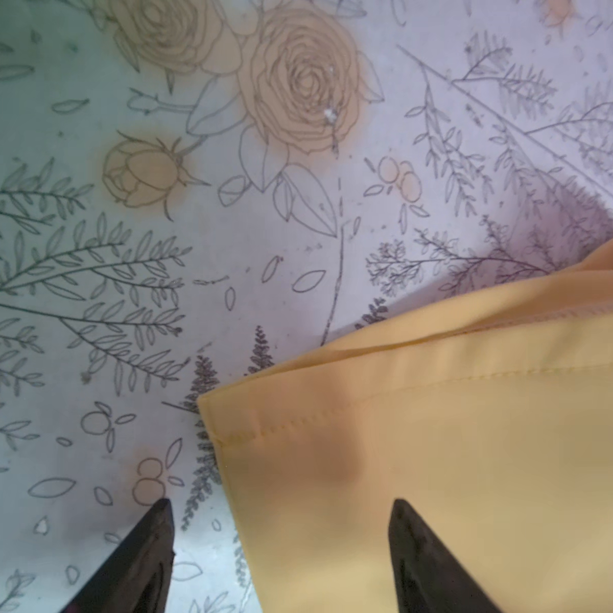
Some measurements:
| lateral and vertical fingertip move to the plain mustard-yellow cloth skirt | 10.2 cm right, then 0.5 cm up |
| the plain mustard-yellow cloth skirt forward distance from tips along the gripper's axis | 3.3 cm |
